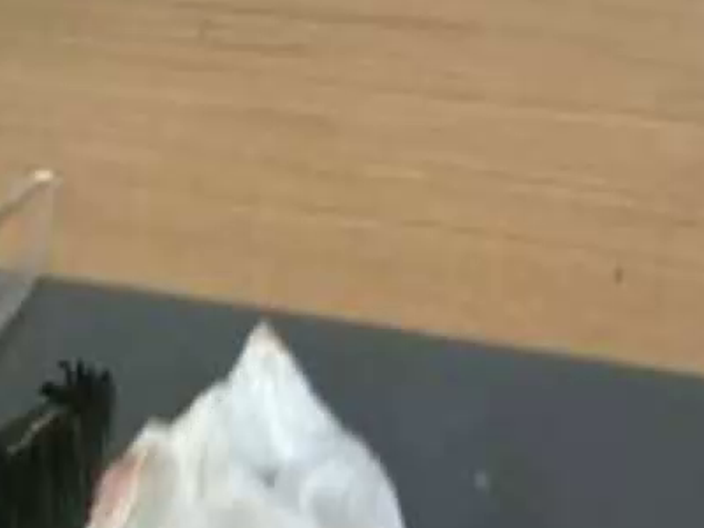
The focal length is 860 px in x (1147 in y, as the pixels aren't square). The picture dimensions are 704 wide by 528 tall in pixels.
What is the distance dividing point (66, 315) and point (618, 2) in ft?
0.878

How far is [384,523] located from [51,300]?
0.114 m

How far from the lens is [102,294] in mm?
243

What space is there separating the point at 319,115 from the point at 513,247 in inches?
3.31

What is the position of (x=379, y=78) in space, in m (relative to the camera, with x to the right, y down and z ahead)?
(0.011, -0.052, 0.335)

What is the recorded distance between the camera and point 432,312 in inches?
9.94

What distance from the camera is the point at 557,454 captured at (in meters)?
0.207

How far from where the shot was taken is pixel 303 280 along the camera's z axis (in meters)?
0.258

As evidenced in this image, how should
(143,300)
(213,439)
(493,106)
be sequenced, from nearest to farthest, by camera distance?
(213,439), (143,300), (493,106)

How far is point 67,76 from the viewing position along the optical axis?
0.324m

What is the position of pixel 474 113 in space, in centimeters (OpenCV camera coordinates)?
(4.6, -4.1, 32.3)

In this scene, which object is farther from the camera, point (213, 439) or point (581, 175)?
point (581, 175)

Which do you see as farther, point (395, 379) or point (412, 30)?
point (412, 30)

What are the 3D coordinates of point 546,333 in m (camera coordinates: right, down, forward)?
(0.057, 0.015, 0.248)

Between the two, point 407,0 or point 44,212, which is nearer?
point 44,212

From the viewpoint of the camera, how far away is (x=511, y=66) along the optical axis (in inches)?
13.68

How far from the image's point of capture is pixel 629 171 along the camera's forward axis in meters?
0.306

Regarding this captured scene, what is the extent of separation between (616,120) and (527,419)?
0.145 meters

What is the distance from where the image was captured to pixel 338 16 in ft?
1.199

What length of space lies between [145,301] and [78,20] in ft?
0.468

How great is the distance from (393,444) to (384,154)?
111mm

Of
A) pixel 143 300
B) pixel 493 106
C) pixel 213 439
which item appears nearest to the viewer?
pixel 213 439

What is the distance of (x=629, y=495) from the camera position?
19.8 centimetres
